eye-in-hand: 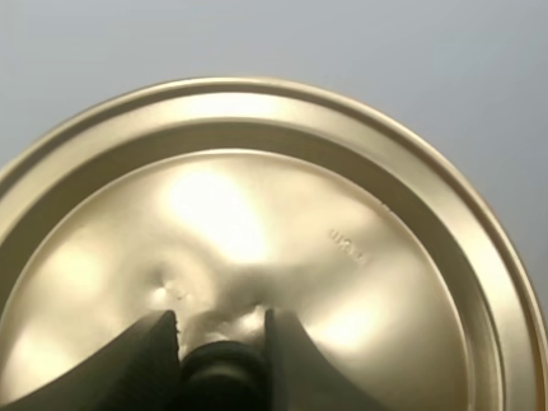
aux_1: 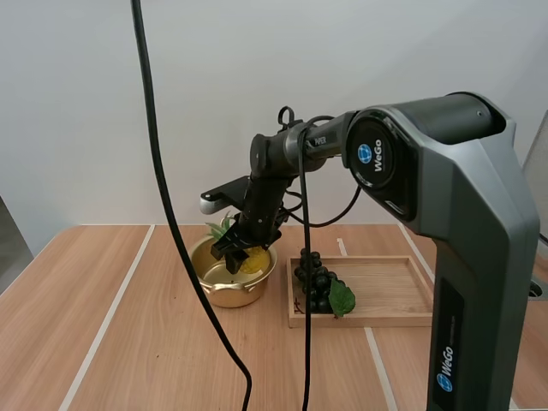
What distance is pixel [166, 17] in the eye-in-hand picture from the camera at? 36.1 cm.
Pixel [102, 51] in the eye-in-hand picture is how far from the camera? 35.9 cm.
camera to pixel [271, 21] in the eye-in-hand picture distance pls 37.4 cm.
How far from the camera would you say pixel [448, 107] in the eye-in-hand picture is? 42.5 cm.
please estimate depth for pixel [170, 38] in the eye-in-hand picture 36.3 cm.
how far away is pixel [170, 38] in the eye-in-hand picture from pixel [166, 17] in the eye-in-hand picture 1.6 cm.
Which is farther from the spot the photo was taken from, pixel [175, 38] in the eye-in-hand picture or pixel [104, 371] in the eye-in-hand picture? Pixel [175, 38] in the eye-in-hand picture.
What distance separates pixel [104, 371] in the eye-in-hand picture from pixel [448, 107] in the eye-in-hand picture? 39.8 cm.
